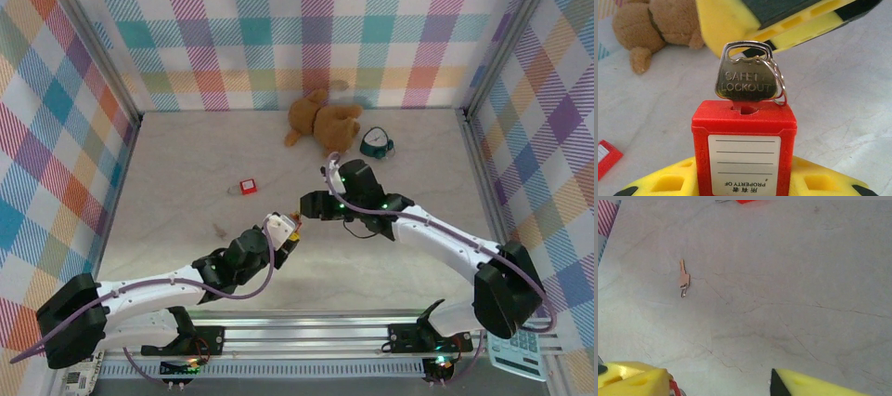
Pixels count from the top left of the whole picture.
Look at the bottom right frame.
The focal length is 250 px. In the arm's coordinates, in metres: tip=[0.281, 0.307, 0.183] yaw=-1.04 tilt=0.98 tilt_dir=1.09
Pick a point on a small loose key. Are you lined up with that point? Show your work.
Small loose key: at (683, 278)
Going straight down, the gripper lands at: (839, 374)
Gap right in the picture ≈ -0.203 m
Gap up in the picture ≈ 0.141 m
Picture right, in the arm's axes = (cos(yaw), sin(yaw)) = (cos(-1.04), sin(-1.04)) = (0.506, -0.862)
Picture up, in the arm's axes = (-sin(yaw), cos(yaw)) = (0.862, 0.506)
Move = gap right × picture right + gap up × picture up = -0.203 × (0.506, -0.862) + 0.141 × (0.862, 0.506) = (0.019, 0.246) m
New position = tip + move = (0.281, 0.307) + (0.019, 0.246) = (0.300, 0.553) m
Length of the move = √(0.019² + 0.246²) = 0.247 m
Lined up (within 0.02 m)? 0.247 ≥ 0.02, so no
